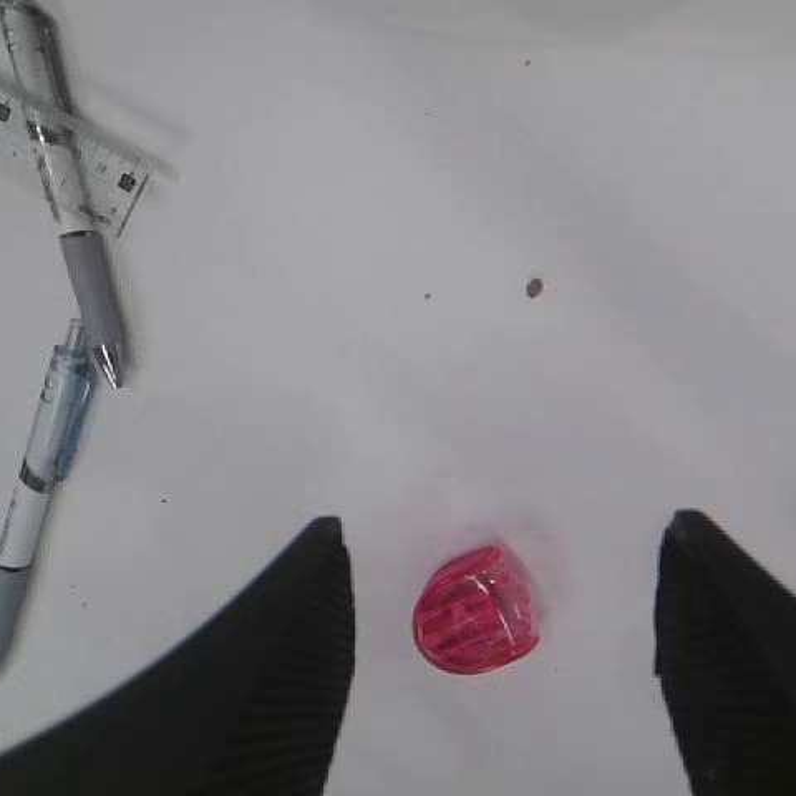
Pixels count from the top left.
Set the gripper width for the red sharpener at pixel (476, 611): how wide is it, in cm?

4.5 centimeters

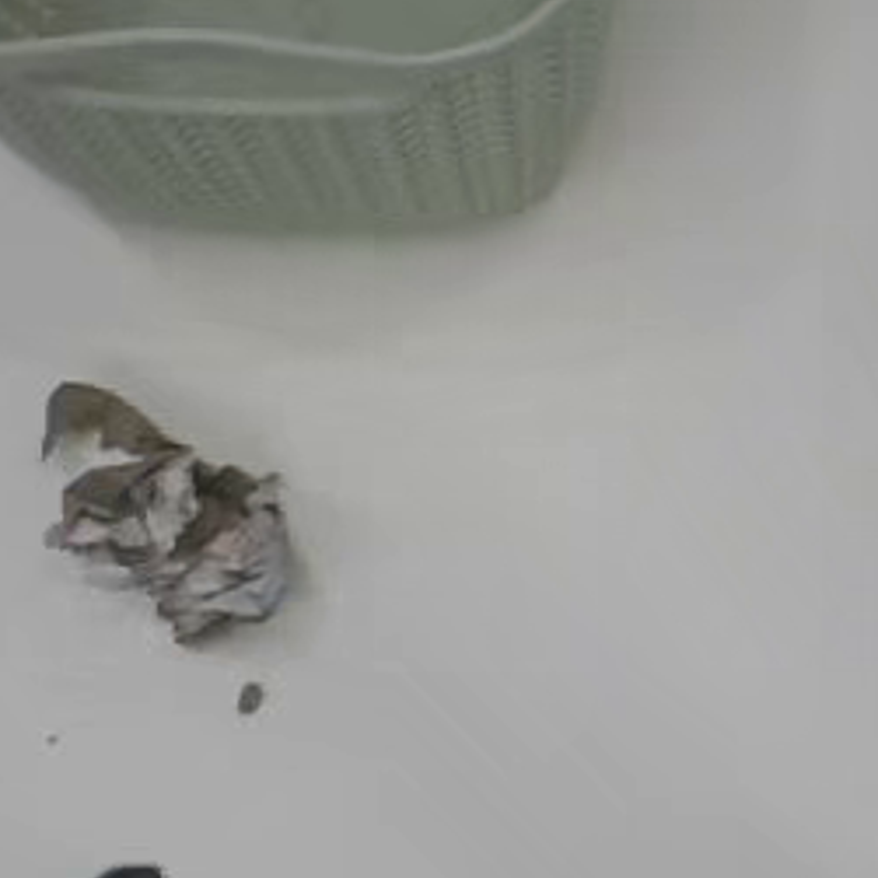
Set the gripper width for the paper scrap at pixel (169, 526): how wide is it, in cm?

3.2 centimeters

